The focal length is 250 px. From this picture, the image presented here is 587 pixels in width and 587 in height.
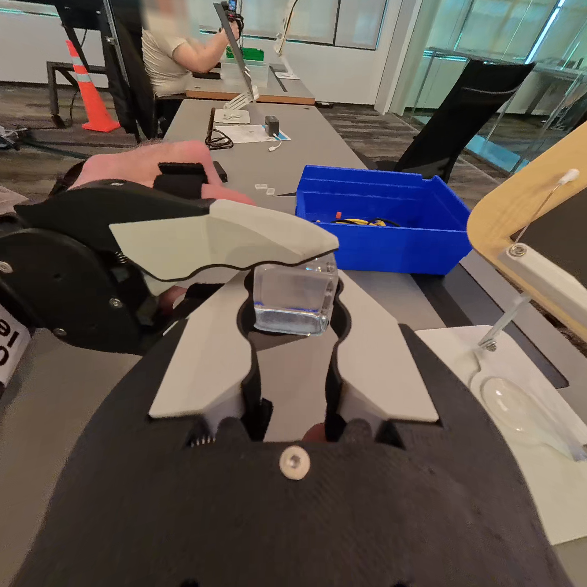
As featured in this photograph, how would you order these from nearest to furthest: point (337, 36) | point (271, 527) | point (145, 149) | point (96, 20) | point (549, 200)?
point (271, 527), point (145, 149), point (549, 200), point (96, 20), point (337, 36)

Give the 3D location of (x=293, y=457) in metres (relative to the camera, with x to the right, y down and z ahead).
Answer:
(0.000, 0.035, 0.052)

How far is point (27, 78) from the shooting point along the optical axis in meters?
3.355

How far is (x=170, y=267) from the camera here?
10.9cm

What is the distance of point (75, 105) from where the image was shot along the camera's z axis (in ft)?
10.090

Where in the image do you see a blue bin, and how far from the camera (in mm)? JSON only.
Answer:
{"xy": [397, 251], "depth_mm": 407}

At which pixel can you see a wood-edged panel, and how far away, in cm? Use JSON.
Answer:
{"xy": [524, 206], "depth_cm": 23.8}

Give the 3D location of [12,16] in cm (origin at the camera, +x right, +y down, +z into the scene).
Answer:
(-338.3, -333.9, 296.7)

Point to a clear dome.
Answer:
(508, 397)

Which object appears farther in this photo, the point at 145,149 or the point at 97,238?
the point at 145,149

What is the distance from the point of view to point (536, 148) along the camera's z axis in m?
3.212

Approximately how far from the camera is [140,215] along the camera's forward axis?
9.5cm

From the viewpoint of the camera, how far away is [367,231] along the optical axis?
37.3 cm

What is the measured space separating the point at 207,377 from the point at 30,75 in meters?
5.664

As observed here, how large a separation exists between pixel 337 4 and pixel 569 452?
17.707 ft

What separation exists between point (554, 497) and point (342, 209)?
525mm

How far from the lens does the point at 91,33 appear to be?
2.863 metres

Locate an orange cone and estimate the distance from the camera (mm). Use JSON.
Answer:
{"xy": [92, 98], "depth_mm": 2533}

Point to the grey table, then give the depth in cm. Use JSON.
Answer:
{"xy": [79, 397], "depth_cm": 27.3}

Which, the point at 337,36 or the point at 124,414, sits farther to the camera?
the point at 337,36

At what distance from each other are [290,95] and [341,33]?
363.4 cm

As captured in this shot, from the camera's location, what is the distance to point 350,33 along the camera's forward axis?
147.21 inches

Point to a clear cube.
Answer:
(293, 298)
